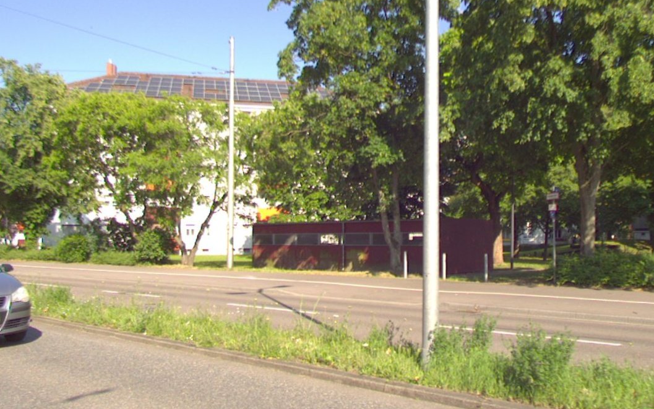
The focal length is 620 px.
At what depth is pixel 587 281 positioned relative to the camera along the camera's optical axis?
16795 millimetres

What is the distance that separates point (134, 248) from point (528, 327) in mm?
32612

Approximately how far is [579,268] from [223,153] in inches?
759

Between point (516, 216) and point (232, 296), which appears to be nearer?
point (232, 296)

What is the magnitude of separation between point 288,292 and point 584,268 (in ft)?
27.6

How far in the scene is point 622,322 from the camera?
433 inches

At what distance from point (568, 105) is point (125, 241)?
29.7m

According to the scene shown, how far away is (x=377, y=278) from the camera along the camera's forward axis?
835 inches

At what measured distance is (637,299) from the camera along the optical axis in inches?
540

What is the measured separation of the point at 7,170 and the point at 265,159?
2006cm

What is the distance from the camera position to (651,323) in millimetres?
10980

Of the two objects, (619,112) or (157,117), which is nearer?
(619,112)

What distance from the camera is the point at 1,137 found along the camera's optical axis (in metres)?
40.3

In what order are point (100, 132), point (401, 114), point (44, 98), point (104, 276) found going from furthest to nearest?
point (44, 98), point (100, 132), point (104, 276), point (401, 114)

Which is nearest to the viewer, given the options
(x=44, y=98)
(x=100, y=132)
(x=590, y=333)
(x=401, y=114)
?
(x=590, y=333)

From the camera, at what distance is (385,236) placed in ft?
84.8

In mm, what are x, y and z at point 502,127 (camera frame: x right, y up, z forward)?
(4952, 2081, 17160)

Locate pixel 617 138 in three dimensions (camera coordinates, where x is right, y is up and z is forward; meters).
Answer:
(9.27, 2.03, 19.27)

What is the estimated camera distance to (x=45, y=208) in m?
42.3

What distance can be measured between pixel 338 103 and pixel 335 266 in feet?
29.8

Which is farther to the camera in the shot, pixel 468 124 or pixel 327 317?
pixel 468 124

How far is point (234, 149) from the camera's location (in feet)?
102

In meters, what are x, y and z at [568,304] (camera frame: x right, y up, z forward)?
(5.19, -2.10, 12.97)
